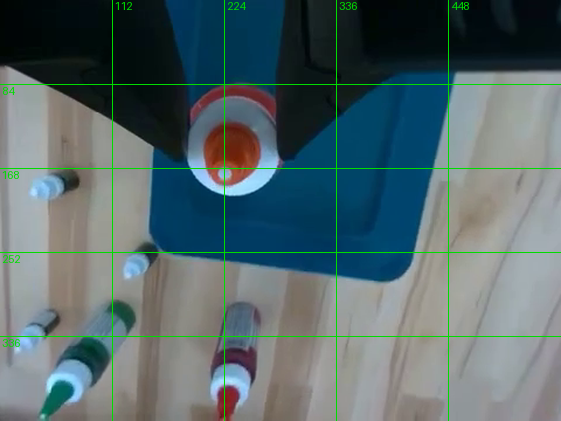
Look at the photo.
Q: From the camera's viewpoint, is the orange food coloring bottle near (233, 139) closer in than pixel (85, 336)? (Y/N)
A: Y
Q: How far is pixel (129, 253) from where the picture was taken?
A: 34.2cm
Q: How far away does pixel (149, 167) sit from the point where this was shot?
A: 32.0cm
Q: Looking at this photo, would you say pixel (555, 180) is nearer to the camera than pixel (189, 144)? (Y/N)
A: N
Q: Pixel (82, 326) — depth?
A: 36.4cm
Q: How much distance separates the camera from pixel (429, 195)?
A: 32.9cm
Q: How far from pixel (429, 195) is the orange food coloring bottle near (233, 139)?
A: 27.0cm
